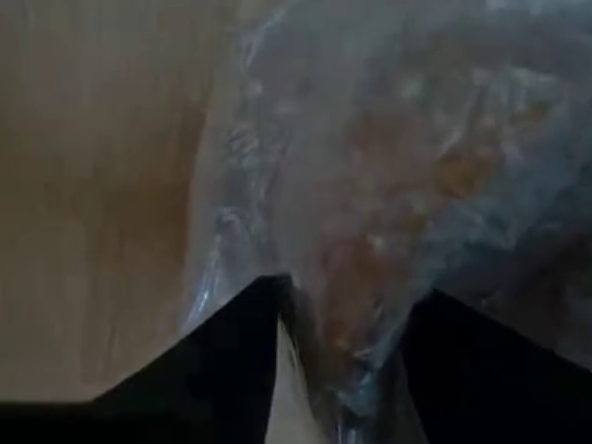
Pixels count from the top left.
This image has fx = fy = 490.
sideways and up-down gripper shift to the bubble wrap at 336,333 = left by 0.0 inches, then down by 0.1 inches
